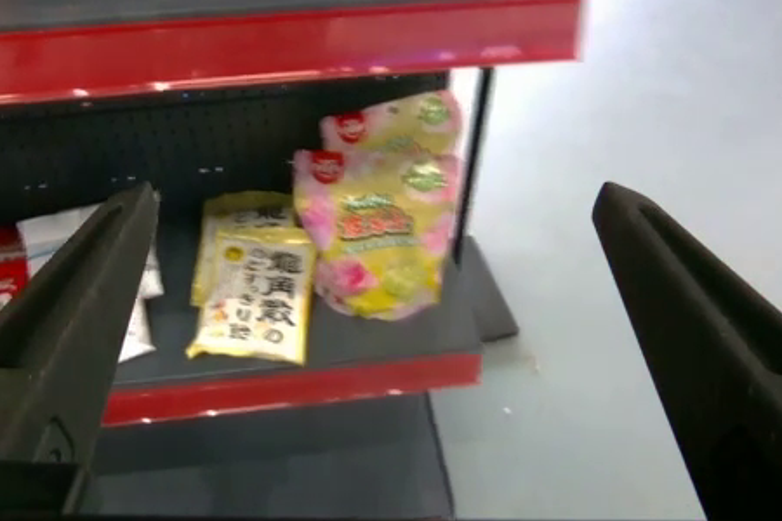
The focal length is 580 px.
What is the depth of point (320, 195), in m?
0.62
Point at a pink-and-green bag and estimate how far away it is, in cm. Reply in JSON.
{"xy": [386, 214], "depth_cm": 61.7}
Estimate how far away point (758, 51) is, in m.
2.06
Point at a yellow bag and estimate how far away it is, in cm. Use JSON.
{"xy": [252, 301], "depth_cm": 68.7}
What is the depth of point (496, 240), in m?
1.48
